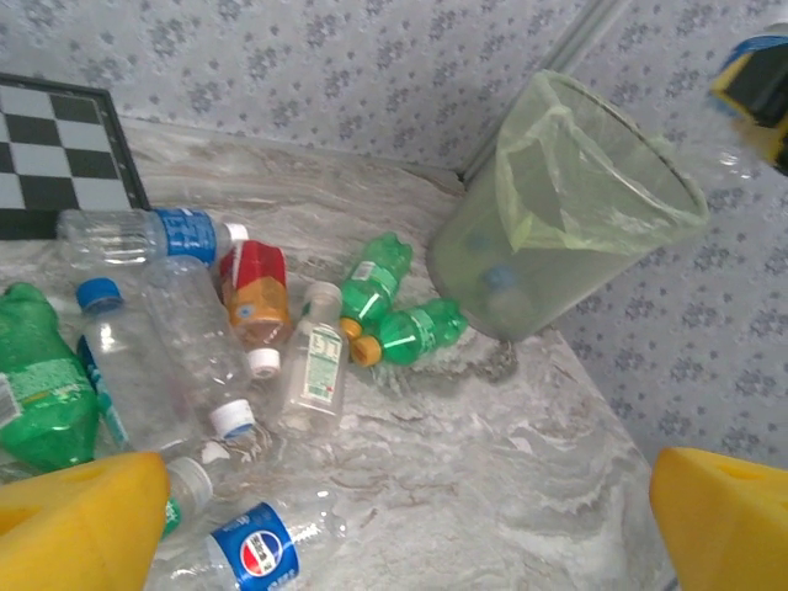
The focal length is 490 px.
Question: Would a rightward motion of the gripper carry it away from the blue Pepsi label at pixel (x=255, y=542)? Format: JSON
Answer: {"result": true}

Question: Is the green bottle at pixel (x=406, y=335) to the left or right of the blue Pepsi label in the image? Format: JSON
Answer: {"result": "right"}

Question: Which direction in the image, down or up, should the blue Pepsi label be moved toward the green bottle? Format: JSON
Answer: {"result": "up"}

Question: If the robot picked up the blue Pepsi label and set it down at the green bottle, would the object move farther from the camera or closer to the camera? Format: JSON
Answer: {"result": "farther"}

